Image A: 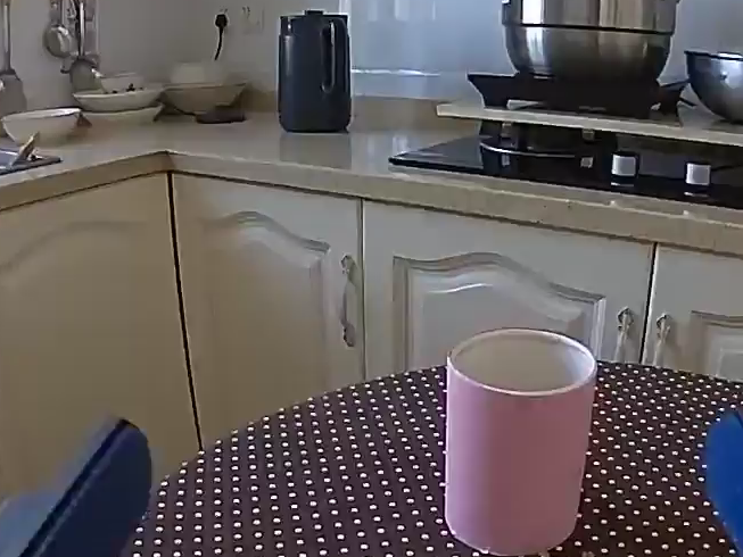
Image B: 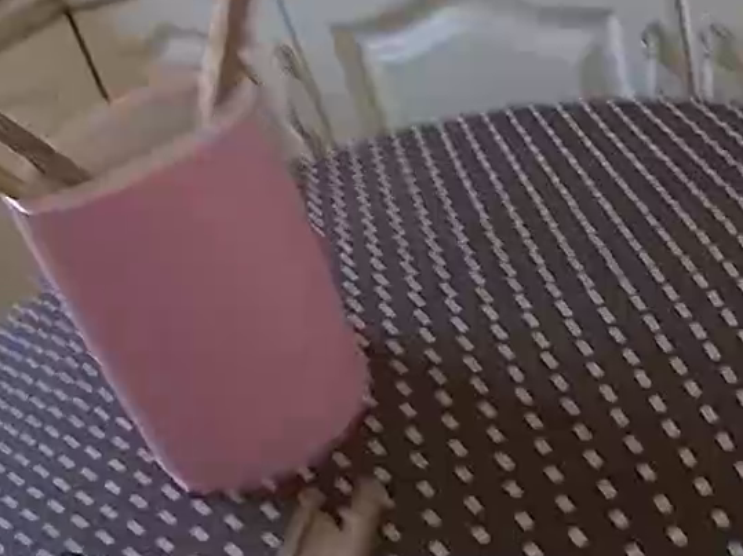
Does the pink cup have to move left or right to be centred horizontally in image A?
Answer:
left
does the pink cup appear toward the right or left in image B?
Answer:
left
